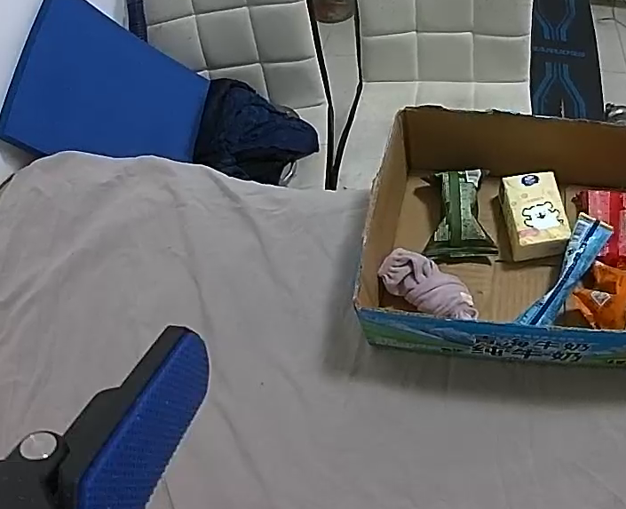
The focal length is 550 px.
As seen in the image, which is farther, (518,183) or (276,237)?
(276,237)

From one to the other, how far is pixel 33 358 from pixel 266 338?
0.316 metres

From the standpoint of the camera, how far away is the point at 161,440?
10.3 cm

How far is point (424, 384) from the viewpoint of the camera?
53.8cm

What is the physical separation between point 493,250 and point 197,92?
2.519ft

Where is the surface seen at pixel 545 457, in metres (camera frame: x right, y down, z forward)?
(0.214, 0.206, 0.470)

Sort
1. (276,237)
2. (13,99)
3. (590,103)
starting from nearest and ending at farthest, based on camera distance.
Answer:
1. (276,237)
2. (13,99)
3. (590,103)

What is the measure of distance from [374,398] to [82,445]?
19.01 inches

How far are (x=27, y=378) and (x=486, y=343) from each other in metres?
0.547

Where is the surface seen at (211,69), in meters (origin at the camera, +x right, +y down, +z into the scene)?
(-0.240, -0.405, 1.166)

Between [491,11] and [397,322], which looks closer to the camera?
[397,322]

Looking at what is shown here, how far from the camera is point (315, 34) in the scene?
110.0 centimetres

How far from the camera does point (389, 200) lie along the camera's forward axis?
593mm

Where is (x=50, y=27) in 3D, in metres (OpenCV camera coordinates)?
(-0.469, -0.358, 0.796)

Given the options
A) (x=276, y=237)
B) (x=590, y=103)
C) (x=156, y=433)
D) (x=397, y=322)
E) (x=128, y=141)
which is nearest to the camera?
(x=156, y=433)

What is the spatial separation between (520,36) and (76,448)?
1181 millimetres

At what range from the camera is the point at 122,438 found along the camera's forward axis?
89 mm

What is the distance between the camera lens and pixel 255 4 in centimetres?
104.7

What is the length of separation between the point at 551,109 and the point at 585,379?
1163mm

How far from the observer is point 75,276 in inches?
26.70

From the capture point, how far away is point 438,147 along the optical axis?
62.4 centimetres

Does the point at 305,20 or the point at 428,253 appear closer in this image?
the point at 428,253

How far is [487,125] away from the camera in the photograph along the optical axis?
576 mm
